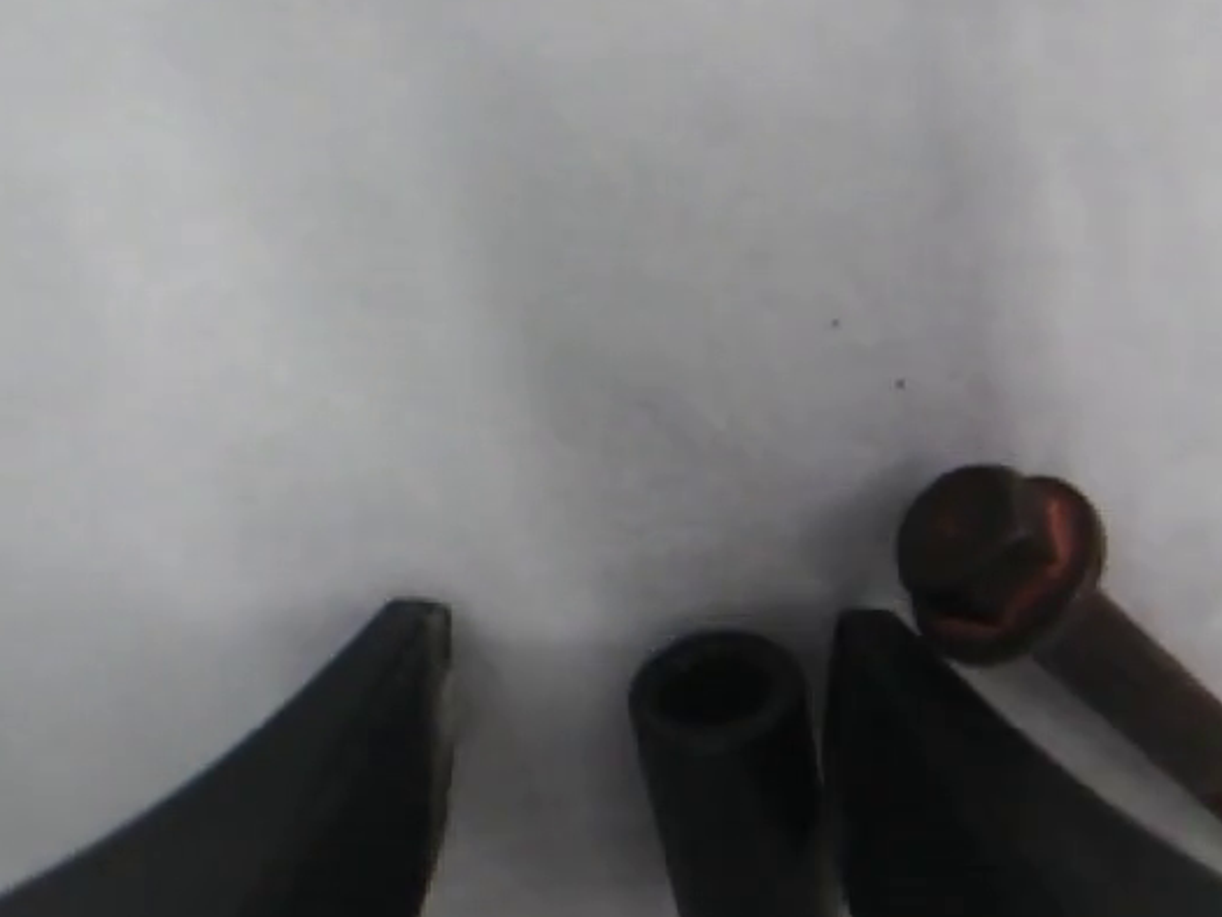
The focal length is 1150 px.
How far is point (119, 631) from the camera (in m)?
0.122
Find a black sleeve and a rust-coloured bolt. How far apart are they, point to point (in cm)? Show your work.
Black sleeve: pixel (734, 804), depth: about 11.3 cm
Rust-coloured bolt: pixel (1120, 673), depth: about 11.5 cm
Offset in the image plane: about 4.0 cm
Depth offset = 11.5 - 11.3 = 0.2 cm
Distance = sqrt(offset in the image plane^2 + depth offset^2) = sqrt(4.0^2 + 0.2^2) = 4.0 cm
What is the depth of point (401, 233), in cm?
10.9
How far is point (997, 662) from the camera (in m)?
0.106
